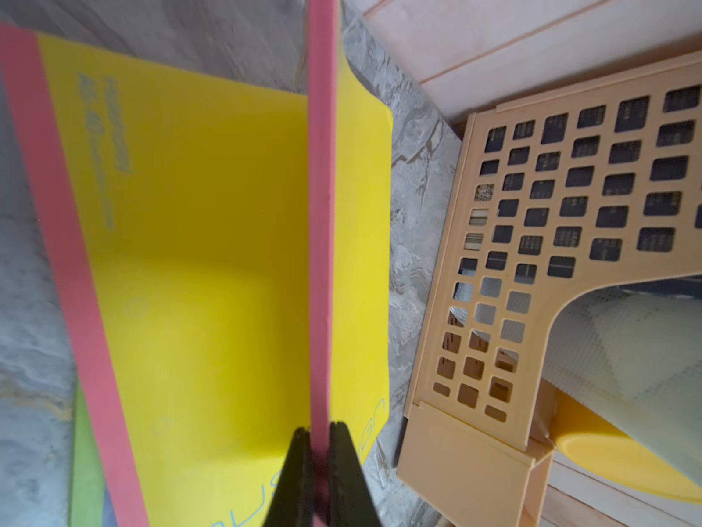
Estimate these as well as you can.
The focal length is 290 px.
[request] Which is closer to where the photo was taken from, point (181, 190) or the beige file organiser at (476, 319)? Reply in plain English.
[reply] In this photo, of point (181, 190) and the beige file organiser at (476, 319), the one closer to the camera is point (181, 190).
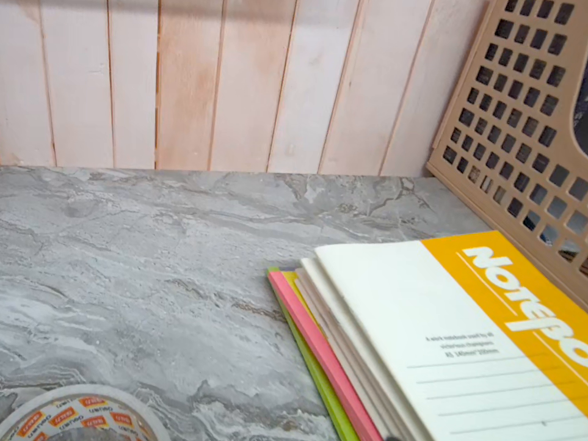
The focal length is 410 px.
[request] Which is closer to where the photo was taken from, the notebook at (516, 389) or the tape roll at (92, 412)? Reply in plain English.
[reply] In this photo, of the notebook at (516, 389) and the tape roll at (92, 412), the one closer to the camera is the tape roll.
